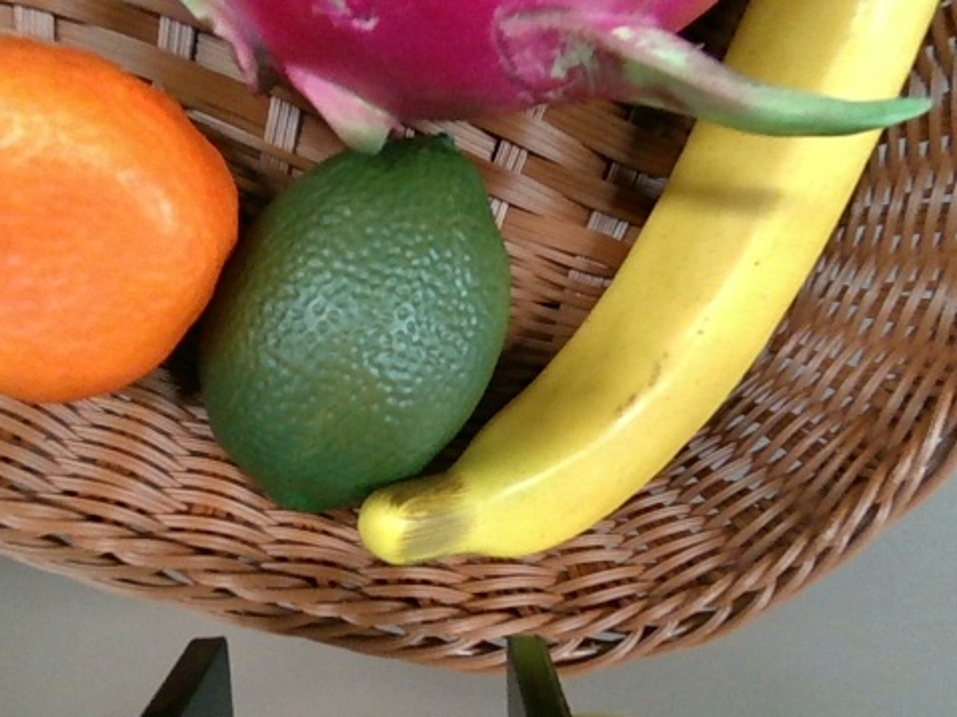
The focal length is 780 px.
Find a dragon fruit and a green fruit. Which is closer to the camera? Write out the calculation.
Dragon fruit: pixel (403, 15), depth ~ 11.8 cm
Green fruit: pixel (355, 325), depth ~ 15.7 cm
Comparison: 11.8 < 15.7
Closer: dragon fruit
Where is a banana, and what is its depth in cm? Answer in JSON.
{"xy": [749, 207], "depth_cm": 18.3}
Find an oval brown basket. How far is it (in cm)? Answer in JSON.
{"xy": [923, 307], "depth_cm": 20.4}
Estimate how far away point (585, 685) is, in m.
0.281
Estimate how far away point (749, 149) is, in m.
0.181
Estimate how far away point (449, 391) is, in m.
0.168
